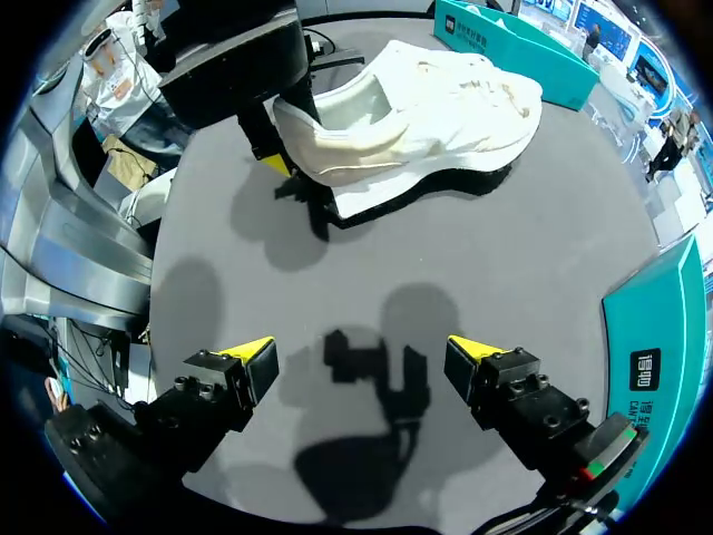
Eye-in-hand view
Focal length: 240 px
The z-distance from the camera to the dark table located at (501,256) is 22.0 centimetres.
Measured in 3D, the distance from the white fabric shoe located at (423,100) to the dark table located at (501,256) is 17.4 centimetres.
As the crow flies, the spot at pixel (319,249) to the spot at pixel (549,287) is 26.2 centimetres.
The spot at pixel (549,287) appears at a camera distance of 20.3 centimetres.
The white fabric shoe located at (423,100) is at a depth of 16.9 centimetres.
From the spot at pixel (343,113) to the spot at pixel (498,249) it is 21.0 centimetres.
